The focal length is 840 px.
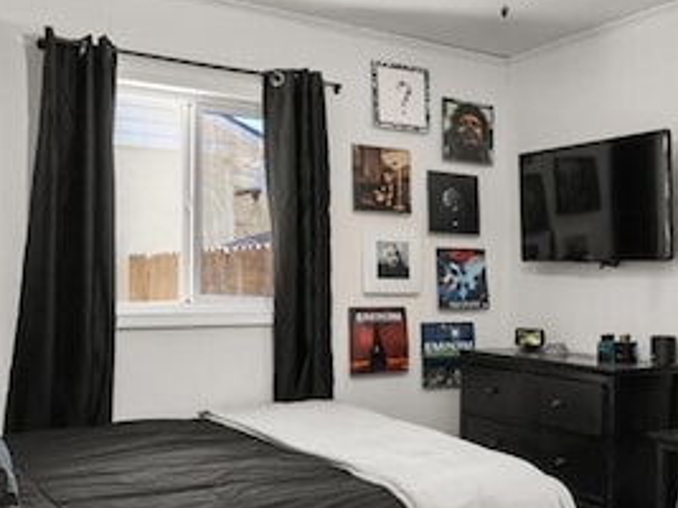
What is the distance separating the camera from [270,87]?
13.2 feet

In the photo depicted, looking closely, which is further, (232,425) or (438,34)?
(438,34)

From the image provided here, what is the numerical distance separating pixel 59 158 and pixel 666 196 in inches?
102

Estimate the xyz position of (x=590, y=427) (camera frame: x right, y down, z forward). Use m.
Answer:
(1.07, 0.74, 3.45)

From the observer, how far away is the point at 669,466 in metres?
3.14

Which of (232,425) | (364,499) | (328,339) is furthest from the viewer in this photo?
(328,339)

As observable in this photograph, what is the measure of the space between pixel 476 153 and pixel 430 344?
1102 millimetres

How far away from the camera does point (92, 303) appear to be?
11.5 ft

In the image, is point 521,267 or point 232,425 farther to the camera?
point 521,267

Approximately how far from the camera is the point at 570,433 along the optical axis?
3.57 meters

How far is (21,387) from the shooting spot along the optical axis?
342 cm

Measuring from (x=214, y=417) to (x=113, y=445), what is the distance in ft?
2.10

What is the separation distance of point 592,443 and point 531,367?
50 centimetres

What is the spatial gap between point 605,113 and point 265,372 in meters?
2.12

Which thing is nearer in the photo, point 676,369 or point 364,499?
point 364,499

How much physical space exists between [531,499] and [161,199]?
2240 millimetres

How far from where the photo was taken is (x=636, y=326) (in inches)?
154

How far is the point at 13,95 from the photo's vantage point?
3.57m

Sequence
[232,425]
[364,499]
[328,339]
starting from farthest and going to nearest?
1. [328,339]
2. [232,425]
3. [364,499]

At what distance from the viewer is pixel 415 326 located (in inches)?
175

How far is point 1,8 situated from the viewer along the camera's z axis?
355 cm

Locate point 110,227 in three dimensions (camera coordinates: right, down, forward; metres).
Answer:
(-0.92, -0.10, 3.58)

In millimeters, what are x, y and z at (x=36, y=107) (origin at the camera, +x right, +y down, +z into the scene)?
(-1200, -585, 3590)
